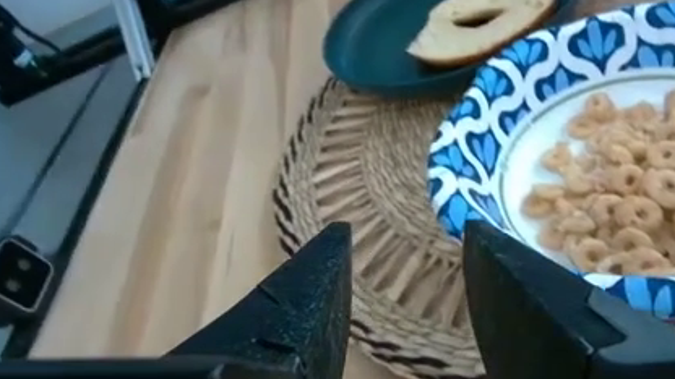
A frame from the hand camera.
The plate at pixel (643, 49), left or right of the fingertips, and how much (mm)?

Right by 134 mm.

In the gripper's own frame, what's the up/down move from the current aim to the bagel (mm)?

Up by 28 mm.

right of the claw: the bagel? (yes/no)

Yes.

Find the distance between the bagel and the camera. Measure in mm.

364 mm.

State the up/down offset of the plate at pixel (643, 49) from the gripper's pointing line in the gripper frame. Measure in mm.

Up by 16 mm.

